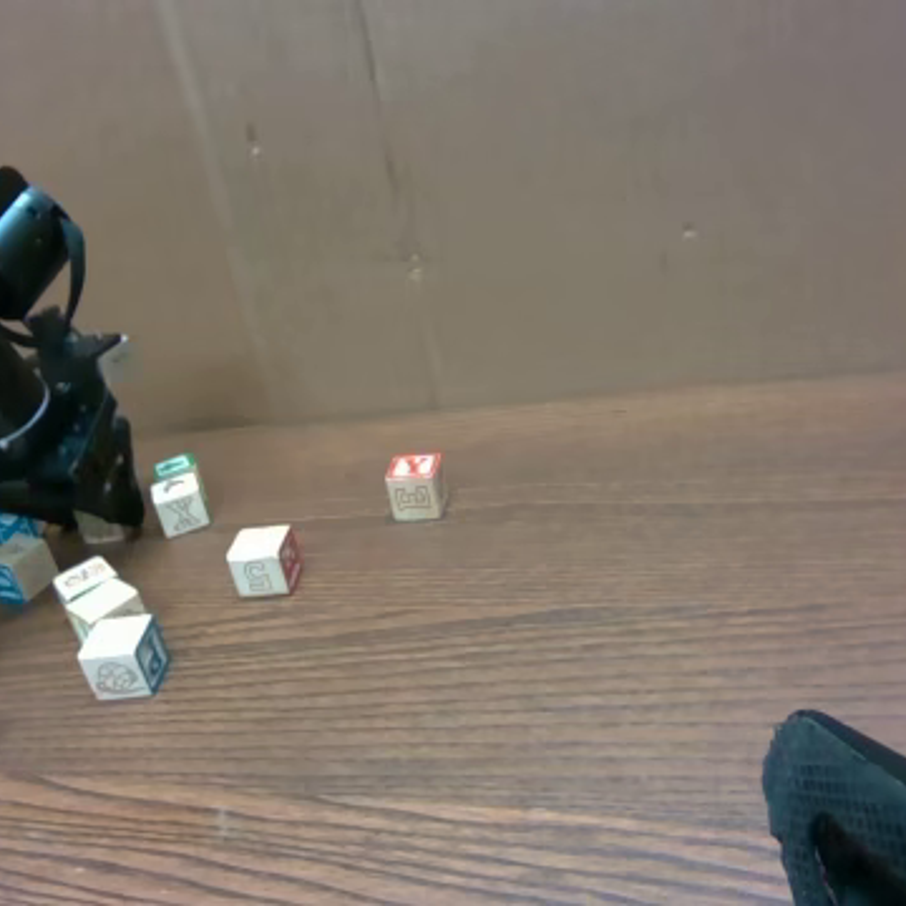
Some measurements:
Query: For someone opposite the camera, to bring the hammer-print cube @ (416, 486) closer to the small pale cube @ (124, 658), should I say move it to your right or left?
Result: right
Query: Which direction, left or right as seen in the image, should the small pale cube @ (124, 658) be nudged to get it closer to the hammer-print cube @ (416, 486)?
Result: right
